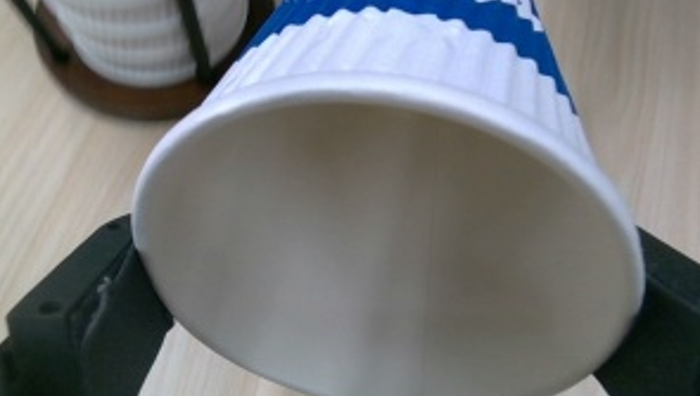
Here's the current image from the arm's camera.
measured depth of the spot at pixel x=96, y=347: 66 mm.
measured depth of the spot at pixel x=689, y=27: 273 mm.
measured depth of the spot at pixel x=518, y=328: 87 mm.
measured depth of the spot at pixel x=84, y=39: 190 mm.
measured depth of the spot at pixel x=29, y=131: 207 mm.
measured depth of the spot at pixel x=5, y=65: 217 mm.
